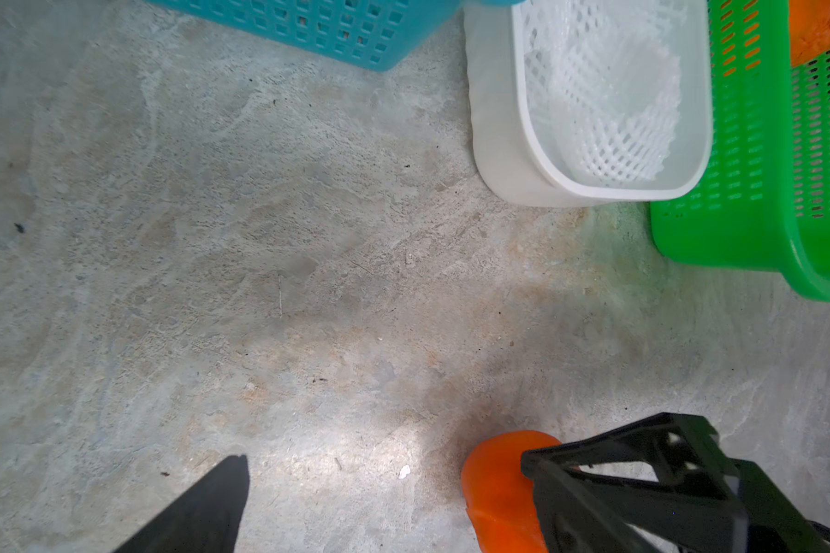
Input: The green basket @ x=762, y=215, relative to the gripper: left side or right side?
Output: Right
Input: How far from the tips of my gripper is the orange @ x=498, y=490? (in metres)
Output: 0.113 m
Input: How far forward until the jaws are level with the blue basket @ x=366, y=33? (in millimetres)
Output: 136 mm
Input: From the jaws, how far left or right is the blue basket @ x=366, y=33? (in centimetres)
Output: Left: 1.5 cm
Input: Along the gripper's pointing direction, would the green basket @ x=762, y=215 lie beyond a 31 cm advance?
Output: No
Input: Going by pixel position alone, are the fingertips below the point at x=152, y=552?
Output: No
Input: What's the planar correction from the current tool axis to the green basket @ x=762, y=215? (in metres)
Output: Right: 0.242 m, then up: 0.038 m
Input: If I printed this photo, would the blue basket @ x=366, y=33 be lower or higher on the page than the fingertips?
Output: Higher
